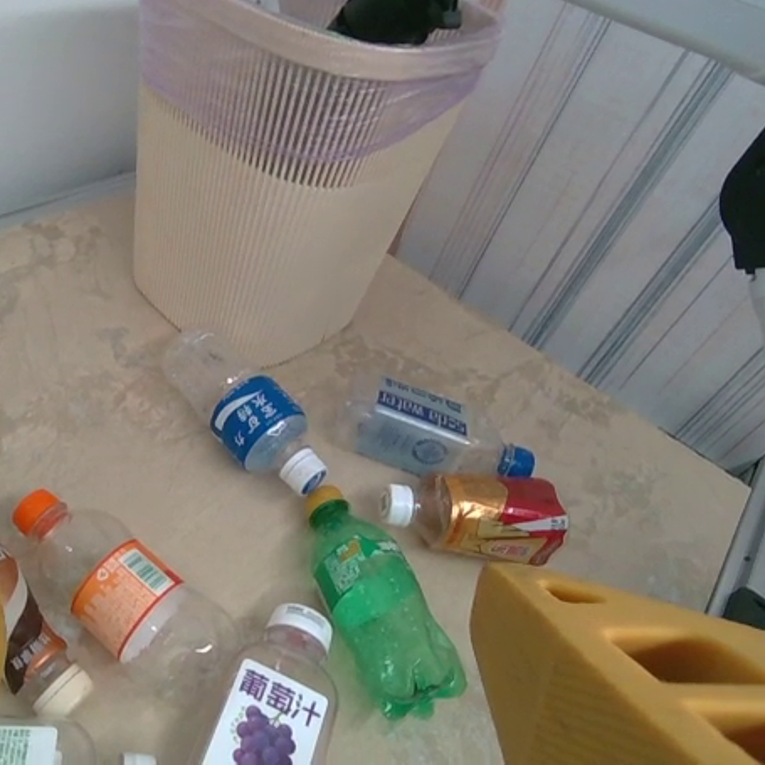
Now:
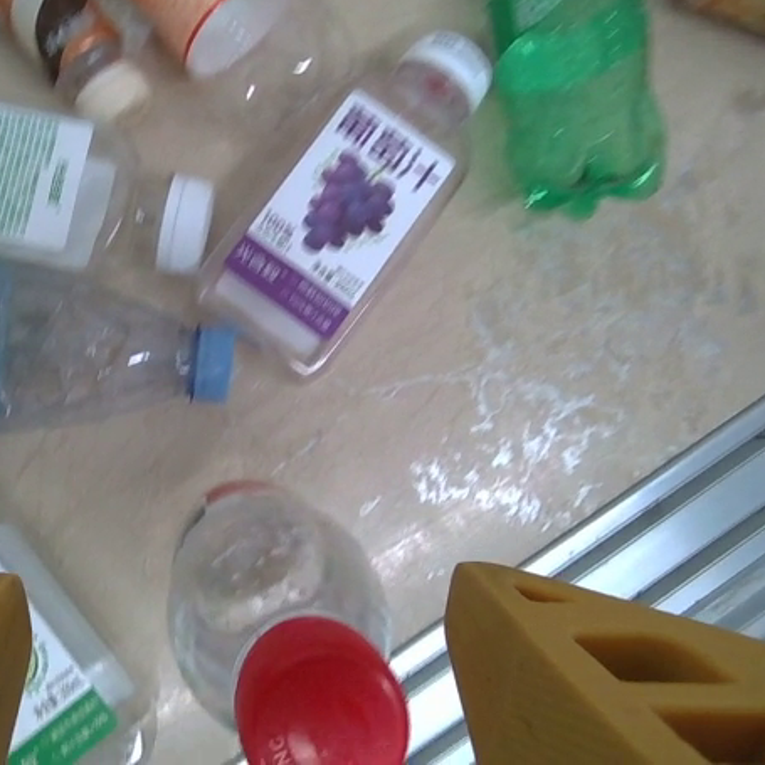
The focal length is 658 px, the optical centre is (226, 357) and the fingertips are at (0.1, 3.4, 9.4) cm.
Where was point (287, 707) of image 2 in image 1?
out of view
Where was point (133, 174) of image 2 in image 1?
[93, 761]
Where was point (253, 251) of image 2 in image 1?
out of view
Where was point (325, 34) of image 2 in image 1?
[216, 621]
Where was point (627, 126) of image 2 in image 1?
[430, 649]
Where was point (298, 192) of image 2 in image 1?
[223, 748]
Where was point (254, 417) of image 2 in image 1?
out of view
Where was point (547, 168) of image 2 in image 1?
[391, 688]
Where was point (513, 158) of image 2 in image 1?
[365, 682]
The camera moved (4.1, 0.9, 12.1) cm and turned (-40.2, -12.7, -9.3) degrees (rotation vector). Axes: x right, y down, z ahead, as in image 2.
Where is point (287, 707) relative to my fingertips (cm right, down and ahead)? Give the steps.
In image 1: out of view, so can't triangulate
Depth ≈ 11.4 cm
Right of the camera = (x - centre x) * depth / focal length = (287 - 226) * 11.4 / 658 = 1.1 cm
Down from the camera = (y - centre y) * depth / focal length = (707 - 357) * 11.4 / 658 = 6.1 cm
Offset = (right, down, depth) - fingertips = (1.1, 6.1, 11.4) - (0.1, 3.4, 9.4) = (1.0, 2.7, 2.0) cm
Between the fingers? no
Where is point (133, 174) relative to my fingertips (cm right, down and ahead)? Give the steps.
In image 1: (93, 761)
Lens distortion: small
Corrected for the turn = (93, 761) rotated by (40.2, 12.7, 9.3) degrees = (235, 243)
Disparity in x = 235 - 133 = 102 px
Pixels from centre = 235 - 226 = 9 px
Depth = (focal length * move right - pixels from centre * move ahead) / disparity = (658 * 4.1 - 9 * 12.1) / 102 = (2697.8 - 108.9) / 102 = 2588.9 / 102 = 25.4 cm
Right of the camera = (x - centre x) * depth / focal length = (133 - 226) * 25.4 / 658 = -3.6 cm
Down from the camera = (y - centre y) * depth / focal length = (174 - 357) * 25.4 / 658 = -7.1 cm
Offset = (right, down, depth) - fingertips = (-3.6, -7.1, 25.4) - (0.1, 3.4, 9.4) = (-3.7, -10.5, 16.0) cm
Between the fingers? no
